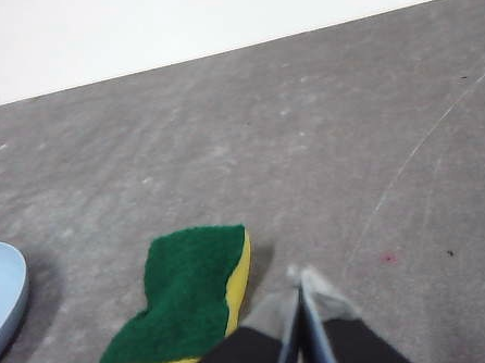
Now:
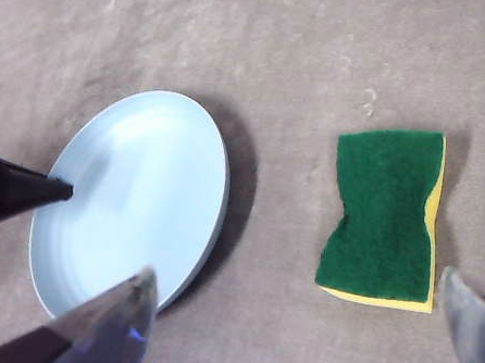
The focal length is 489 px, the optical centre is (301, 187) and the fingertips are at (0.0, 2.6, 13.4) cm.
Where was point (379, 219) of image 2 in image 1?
[179, 290]
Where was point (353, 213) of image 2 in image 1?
[155, 301]
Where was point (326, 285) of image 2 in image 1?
out of view
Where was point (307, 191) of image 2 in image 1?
[113, 313]
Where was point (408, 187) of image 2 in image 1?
[211, 265]
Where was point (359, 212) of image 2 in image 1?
[160, 295]
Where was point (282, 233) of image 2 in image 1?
[73, 355]
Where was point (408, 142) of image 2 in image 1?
[214, 233]
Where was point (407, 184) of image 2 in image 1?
[210, 263]
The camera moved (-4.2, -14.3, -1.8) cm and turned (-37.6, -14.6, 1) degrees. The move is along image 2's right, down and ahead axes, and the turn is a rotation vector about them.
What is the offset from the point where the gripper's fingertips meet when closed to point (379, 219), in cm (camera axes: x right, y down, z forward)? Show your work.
Same point in image 1: (179, 290)
Lens distortion: small
Without the rotation = (179, 290) rotated by (37.6, 14.6, -1) degrees = (305, -47)
Parallax in y = -47 - 219 = -266 px
Pixels from centre = -47 - 187 = -234 px
Depth = (focal length * move down - pixels from centre * move ahead) / parallax = (489 * (-14.3) - (-234) * (-1.8)) / (-266) = (-6992.7 - 421.2) / (-266) = -7413.9 / (-266) = 27.9 cm
Right of the camera = (x - centre x) * depth / focal length = (379 - 301) * 27.9 / 489 = 4.5 cm
Down from the camera = (y - centre y) * depth / focal length = (219 - 187) * 27.9 / 489 = 1.8 cm
Offset = (right, down, depth) - fingertips = (4.5, 1.8, 27.9) - (0.0, 2.6, 13.4) = (4.5, -0.8, 14.5) cm
Would the fingertips close on that exact spot? no
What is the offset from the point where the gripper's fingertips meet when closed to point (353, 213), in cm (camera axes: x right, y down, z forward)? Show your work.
Same point in image 1: (155, 301)
Lens distortion: small
Without the rotation = (155, 301) rotated by (37.6, 14.6, -1) degrees = (282, -34)
Parallax in y = -34 - 213 = -247 px
Pixels from centre = -34 - 187 = -221 px
Depth = (focal length * move down - pixels from centre * move ahead) / parallax = (489 * (-14.3) - (-221) * (-1.8)) / (-247) = (-6992.7 - 397.8) / (-247) = -7390.5 / (-247) = 29.9 cm
Right of the camera = (x - centre x) * depth / focal length = (353 - 301) * 29.9 / 489 = 3.2 cm
Down from the camera = (y - centre y) * depth / focal length = (213 - 187) * 29.9 / 489 = 1.6 cm
Offset = (right, down, depth) - fingertips = (3.2, 1.6, 29.9) - (0.0, 2.6, 13.4) = (3.2, -1.0, 16.5) cm
Would the fingertips close on that exact spot? no
